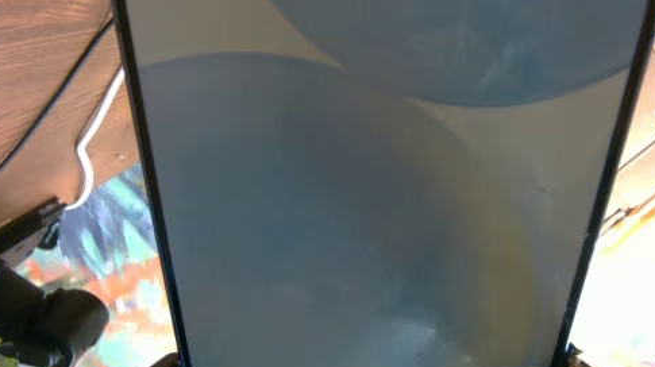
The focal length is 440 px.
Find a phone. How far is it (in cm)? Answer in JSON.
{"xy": [382, 116], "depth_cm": 6.3}
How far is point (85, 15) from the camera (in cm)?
35.0
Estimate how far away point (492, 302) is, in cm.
7.4
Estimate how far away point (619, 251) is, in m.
1.017
